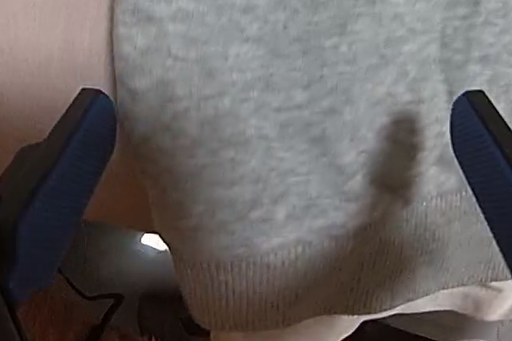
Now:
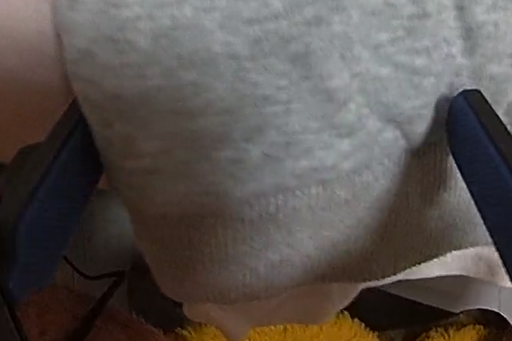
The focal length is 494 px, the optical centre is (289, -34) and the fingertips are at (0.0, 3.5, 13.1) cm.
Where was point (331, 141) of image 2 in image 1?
[341, 205]
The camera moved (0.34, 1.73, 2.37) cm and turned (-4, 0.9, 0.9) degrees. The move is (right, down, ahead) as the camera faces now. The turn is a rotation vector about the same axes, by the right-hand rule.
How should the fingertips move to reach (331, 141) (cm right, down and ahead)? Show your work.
Same point in image 1: (341, 205)
Lens distortion: too large to triangulate
Estimated depth: about 10.0 cm
Right of the camera: about 0.9 cm
Down from the camera: about 3.7 cm
From the fingertips = (right, down, depth) - fingertips = (0.9, 3.7, 10.0) - (0.0, 3.5, 13.1) = (0.9, 0.2, -3.1) cm
Between the fingers? maybe
